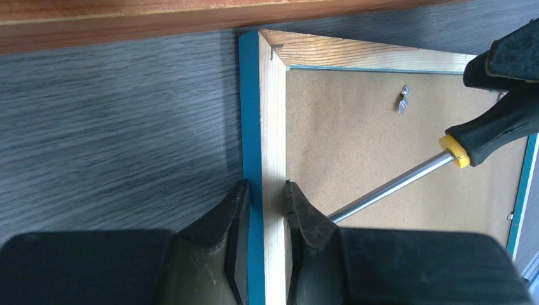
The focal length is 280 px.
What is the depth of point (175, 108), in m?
0.12
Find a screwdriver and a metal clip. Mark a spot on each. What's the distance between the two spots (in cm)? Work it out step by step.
Screwdriver: at (472, 139), depth ≈ 11.9 cm
Metal clip: at (403, 104), depth ≈ 20.0 cm
Difference in the image plane ≈ 3.1 cm
Depth difference = 20.0 - 11.9 = 8.1 cm
Total distance = √(difference in the image plane² + depth difference²) = √(3.1² + 8.1²) = 8.7 cm
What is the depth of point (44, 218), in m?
0.10
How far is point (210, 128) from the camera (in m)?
0.14
